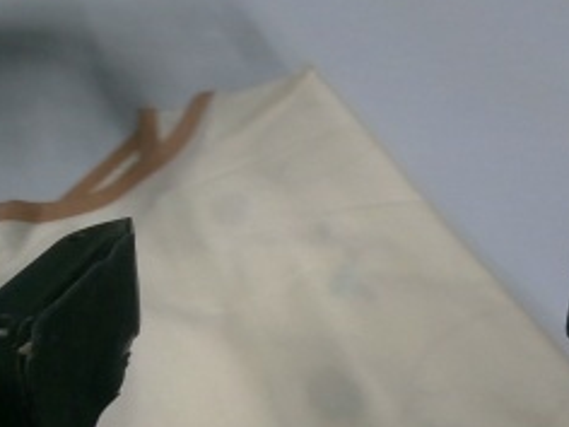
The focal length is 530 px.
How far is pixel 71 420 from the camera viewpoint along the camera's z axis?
71 mm

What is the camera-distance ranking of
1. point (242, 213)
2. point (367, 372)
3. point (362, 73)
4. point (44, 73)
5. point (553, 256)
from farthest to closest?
point (44, 73) → point (362, 73) → point (242, 213) → point (553, 256) → point (367, 372)

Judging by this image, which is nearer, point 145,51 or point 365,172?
point 365,172

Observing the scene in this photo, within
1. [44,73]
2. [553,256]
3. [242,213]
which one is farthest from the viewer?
[44,73]

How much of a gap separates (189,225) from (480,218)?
149 mm

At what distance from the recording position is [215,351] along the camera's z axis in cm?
23.1

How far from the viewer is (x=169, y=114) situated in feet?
1.091

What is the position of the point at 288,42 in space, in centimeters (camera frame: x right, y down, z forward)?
(0.3, -12.1, 37.2)

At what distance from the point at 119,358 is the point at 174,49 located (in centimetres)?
33.0

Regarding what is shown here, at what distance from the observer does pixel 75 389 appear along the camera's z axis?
0.072 meters

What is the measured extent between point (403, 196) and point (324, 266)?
2.34 inches

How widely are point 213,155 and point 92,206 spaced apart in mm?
72

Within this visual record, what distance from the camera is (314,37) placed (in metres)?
0.372

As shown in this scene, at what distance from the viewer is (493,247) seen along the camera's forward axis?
250 mm

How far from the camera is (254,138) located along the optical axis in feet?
1.023

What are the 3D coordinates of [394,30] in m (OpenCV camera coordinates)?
(0.078, -0.130, 0.369)

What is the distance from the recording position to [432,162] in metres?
0.287

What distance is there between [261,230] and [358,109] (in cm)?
10.5

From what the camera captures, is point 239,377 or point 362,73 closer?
point 239,377

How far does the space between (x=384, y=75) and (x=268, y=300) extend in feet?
0.573

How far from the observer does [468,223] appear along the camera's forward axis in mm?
260

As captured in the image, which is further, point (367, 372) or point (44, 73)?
point (44, 73)

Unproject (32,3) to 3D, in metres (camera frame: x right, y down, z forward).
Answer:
(-0.209, -0.175, 0.442)
